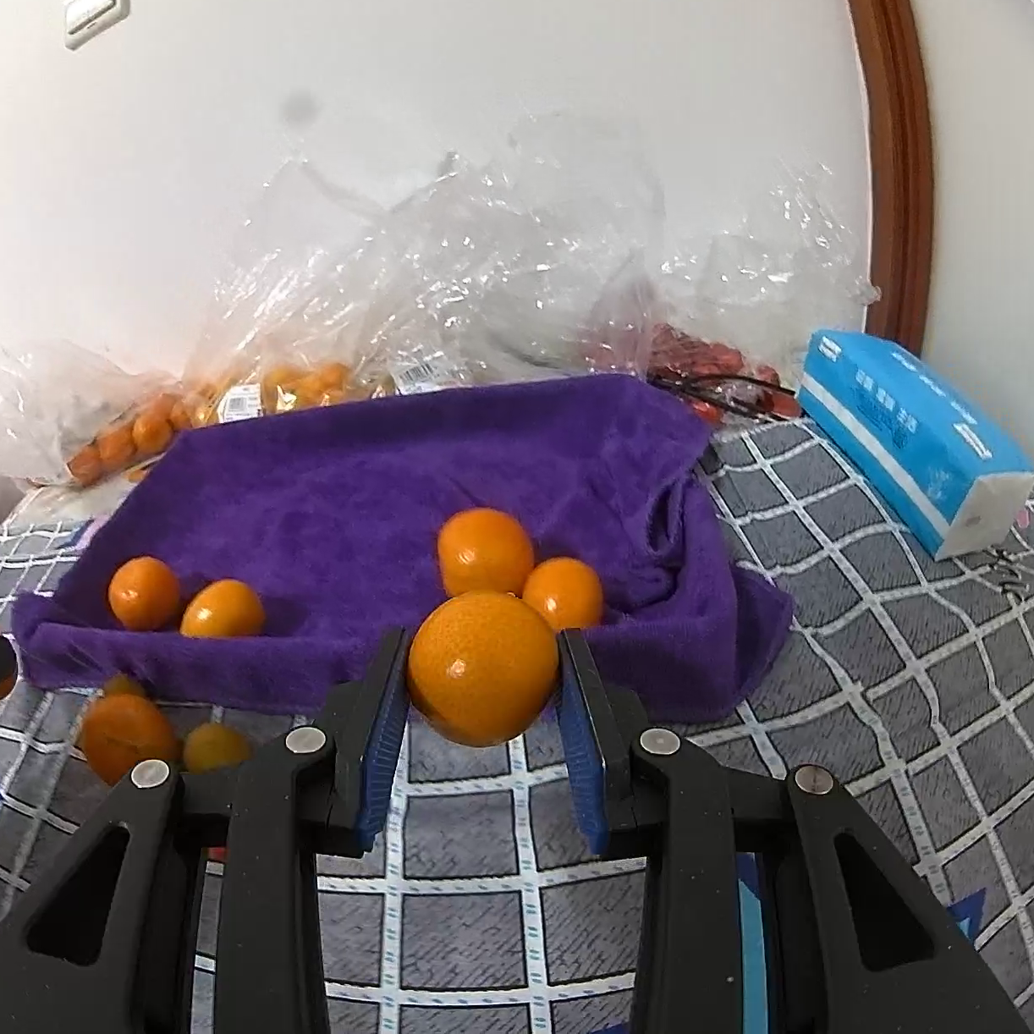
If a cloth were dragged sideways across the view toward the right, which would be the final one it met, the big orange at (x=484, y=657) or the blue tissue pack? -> the blue tissue pack
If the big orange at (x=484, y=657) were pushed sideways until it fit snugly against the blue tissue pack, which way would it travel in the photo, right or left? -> right
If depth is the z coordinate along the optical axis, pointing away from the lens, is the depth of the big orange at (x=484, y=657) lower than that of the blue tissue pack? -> yes
